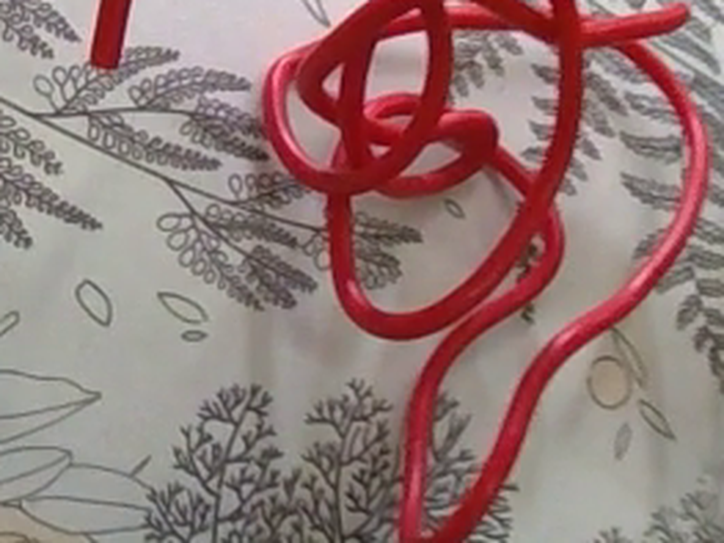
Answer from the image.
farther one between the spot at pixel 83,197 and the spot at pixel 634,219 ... The spot at pixel 634,219.
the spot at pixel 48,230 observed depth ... 12.3 cm.
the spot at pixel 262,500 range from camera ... 12.9 cm.
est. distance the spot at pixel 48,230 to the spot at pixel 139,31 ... 2.7 cm.
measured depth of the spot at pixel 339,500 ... 13.3 cm.
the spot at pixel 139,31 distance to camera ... 13.1 cm.
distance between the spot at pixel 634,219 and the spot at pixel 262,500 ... 6.9 cm.
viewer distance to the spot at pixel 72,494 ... 12.0 cm.
